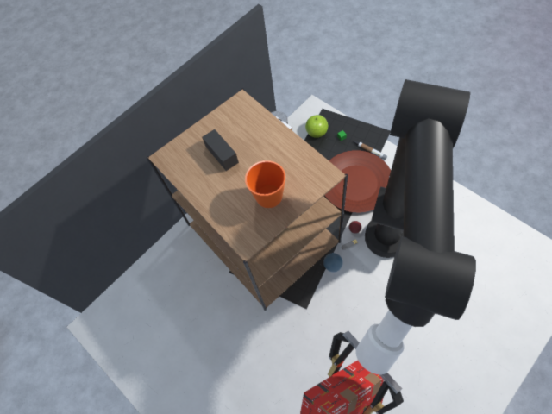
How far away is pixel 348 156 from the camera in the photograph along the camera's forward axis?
1486 mm

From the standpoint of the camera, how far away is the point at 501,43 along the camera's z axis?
2.498 meters

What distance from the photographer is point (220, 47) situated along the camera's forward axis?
1449mm

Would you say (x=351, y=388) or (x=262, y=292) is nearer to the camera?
(x=351, y=388)

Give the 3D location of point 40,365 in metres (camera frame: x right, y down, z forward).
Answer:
(-1.007, 0.678, 1.876)

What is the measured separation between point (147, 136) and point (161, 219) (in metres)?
0.444

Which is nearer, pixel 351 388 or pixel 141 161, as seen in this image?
pixel 351 388

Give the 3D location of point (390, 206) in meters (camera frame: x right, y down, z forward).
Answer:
(0.284, -0.001, 1.089)

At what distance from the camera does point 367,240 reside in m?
1.319

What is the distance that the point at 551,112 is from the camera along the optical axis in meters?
2.248

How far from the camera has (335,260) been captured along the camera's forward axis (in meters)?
1.272

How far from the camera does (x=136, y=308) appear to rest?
1.319m

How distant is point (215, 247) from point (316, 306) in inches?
14.44

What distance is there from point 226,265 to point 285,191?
439 millimetres

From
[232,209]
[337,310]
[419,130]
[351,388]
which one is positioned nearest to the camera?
[419,130]

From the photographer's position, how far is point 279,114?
147.7cm

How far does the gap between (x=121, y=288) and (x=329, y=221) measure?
2.230 feet
